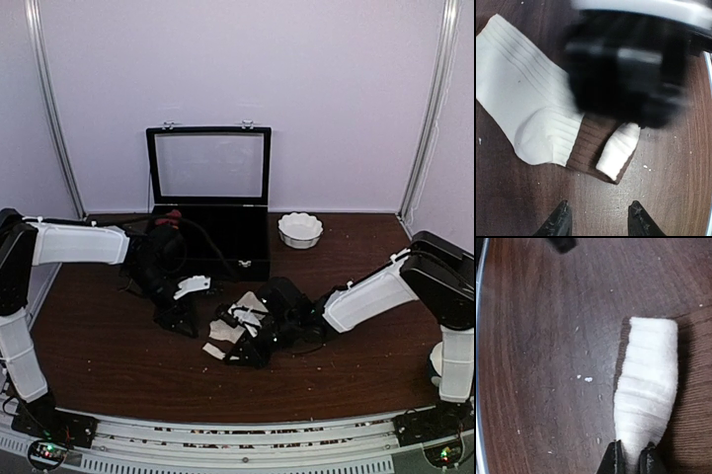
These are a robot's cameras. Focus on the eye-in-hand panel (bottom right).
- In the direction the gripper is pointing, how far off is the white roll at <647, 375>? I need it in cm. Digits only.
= 1.5
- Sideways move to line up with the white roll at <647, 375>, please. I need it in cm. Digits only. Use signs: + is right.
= +0.5
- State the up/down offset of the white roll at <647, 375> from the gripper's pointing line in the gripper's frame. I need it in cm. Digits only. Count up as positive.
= +3.1
